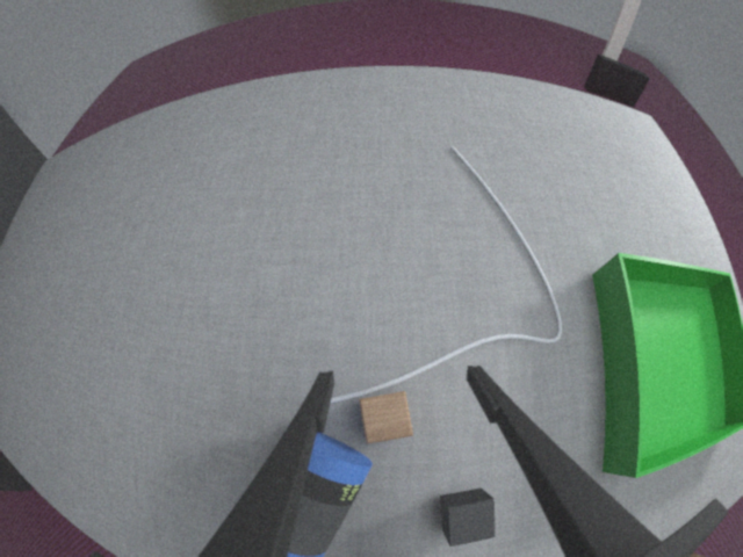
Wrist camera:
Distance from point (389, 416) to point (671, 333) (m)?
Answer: 0.35 m
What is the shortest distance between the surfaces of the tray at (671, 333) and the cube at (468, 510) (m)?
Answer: 0.13 m
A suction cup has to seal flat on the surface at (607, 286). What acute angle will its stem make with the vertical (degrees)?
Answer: 90°
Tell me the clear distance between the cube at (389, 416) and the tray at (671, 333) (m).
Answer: 0.20 m
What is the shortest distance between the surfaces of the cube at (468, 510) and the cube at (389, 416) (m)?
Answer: 0.06 m
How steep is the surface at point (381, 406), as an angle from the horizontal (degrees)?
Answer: 0°
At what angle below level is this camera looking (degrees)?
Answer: 66°
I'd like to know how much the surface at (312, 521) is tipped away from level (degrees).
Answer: 28°
